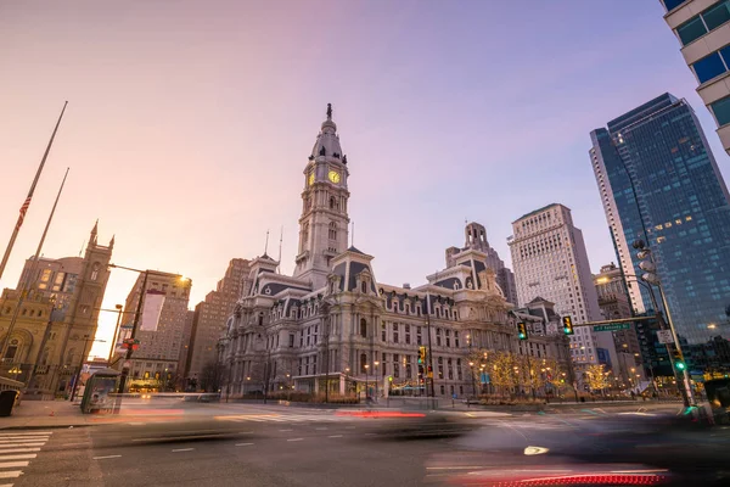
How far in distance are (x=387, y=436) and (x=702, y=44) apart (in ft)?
102

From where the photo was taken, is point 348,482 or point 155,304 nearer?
point 348,482

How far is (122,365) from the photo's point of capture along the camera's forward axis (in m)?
24.9

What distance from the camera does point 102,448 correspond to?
12.0 metres

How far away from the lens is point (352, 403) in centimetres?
4653

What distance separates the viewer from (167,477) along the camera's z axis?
27.6 feet

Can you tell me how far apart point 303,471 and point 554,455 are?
7.07m

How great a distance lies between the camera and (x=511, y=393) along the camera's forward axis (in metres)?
68.8

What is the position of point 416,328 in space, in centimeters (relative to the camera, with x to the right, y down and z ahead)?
(1046, 1711, 7675)

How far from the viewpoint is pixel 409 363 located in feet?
238

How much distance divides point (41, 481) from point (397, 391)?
61.8 metres

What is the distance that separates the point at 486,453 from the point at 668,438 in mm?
7955

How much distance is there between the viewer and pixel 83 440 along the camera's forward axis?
542 inches

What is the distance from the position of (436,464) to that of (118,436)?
12745 mm

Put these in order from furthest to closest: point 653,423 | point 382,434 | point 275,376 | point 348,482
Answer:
point 275,376 > point 653,423 > point 382,434 > point 348,482

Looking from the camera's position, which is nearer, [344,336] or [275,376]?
[344,336]

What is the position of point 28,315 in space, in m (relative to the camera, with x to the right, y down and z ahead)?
(-64.47, 13.87, 72.69)

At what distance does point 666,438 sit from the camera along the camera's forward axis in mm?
13953

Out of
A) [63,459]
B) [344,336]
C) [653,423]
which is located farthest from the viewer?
[344,336]

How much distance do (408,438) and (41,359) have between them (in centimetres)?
8817

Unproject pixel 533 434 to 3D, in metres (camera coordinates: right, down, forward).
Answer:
(7.37, 8.32, 16.58)

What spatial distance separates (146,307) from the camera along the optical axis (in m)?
24.4
